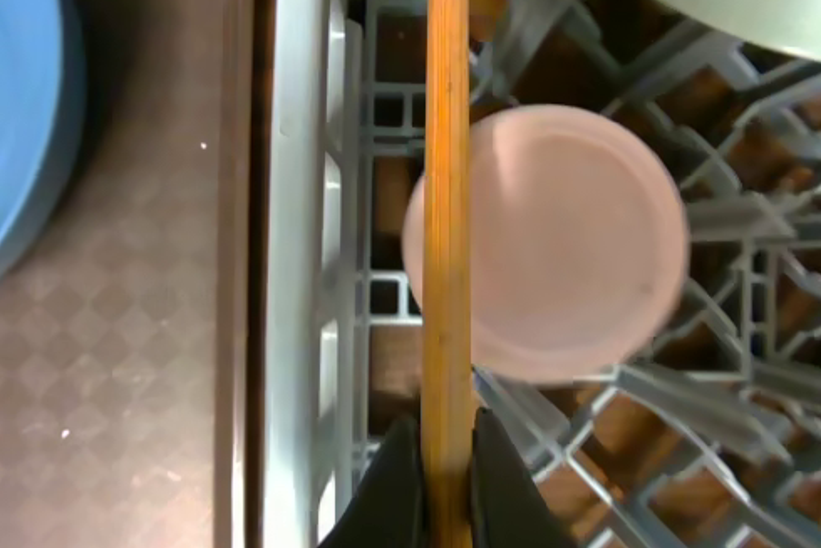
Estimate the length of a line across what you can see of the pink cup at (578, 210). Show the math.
Actual size ≈ 5.2 cm
Edges: (577, 109), (580, 373)
Apparent size = √((580 - 577)² + (373 - 109)²) = 264 px
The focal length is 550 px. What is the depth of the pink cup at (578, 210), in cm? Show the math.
Distance from the camera = focal length × actual size / apparent size = 550 × 5.2 / 264 = 10.8 cm
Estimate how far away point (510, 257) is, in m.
0.105
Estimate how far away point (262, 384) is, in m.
0.201
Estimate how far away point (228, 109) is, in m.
0.204
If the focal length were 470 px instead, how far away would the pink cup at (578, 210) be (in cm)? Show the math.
Distance from the camera = focal length × actual size / apparent size = 470 × 5.2 / 264 = 9.3 cm
